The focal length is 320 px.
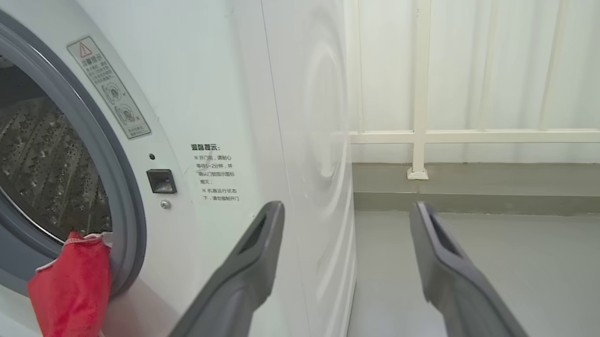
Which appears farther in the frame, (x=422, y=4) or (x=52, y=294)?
(x=422, y=4)

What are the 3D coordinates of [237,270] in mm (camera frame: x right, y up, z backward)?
(-15, -24, -78)

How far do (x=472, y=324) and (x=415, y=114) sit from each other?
995 mm

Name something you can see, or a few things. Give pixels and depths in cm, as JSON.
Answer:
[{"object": "white railing", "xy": [422, 56], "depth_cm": 88.8}]

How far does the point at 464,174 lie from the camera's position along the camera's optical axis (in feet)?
3.539

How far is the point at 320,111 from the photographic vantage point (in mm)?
387

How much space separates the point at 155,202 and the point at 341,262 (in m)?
0.354

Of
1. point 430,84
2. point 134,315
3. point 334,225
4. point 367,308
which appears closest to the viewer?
point 134,315

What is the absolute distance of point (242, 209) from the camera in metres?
0.246

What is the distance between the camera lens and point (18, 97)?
1.661 feet

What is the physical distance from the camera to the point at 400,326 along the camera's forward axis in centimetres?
64.6

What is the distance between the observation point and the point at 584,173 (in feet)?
3.195

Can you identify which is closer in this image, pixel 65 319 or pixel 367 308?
pixel 65 319

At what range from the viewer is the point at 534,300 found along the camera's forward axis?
2.113 ft

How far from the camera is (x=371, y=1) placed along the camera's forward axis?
96.4cm

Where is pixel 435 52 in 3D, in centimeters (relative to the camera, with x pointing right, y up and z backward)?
(44.0, 38.1, -98.9)

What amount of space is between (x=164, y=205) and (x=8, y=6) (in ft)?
0.616
